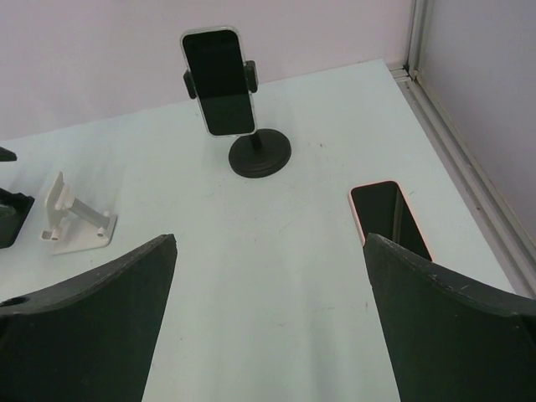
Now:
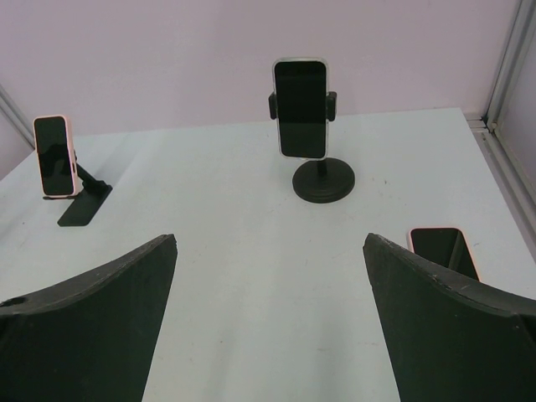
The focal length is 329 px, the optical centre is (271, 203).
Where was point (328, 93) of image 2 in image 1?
[245, 63]
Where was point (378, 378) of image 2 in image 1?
[339, 339]
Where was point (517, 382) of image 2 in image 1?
on the gripper
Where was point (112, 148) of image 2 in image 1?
[25, 154]
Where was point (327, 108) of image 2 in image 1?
[247, 79]
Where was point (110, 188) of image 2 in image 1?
[31, 199]
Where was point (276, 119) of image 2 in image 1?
[197, 98]
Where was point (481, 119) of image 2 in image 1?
[403, 68]
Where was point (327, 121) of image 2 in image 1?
[250, 92]
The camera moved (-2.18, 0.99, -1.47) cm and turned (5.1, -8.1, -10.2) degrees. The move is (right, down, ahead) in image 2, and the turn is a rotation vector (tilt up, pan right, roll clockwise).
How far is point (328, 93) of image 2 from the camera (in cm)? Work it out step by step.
Match in image 1: (245, 63)
Lens distortion: small
Corrected for the turn = (245, 63) rotated by (-5.1, 8.1, 10.2) degrees = (313, 98)
Disparity in x = 313 - 328 = -15 px
Pixels from centre = 313 - 271 = 42 px
Depth = (focal length × move right - pixels from centre × move ahead) / disparity = (329 × (-2.18) - 42 × (-1.47)) / (-15) = (-717.22 - (-61.74)) / (-15) = -655.48 / (-15) = 43.7 cm
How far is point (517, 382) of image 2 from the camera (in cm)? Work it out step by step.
Match in image 1: it moves with the camera, so can't triangulate
Depth by eye ≈ 6.1 cm
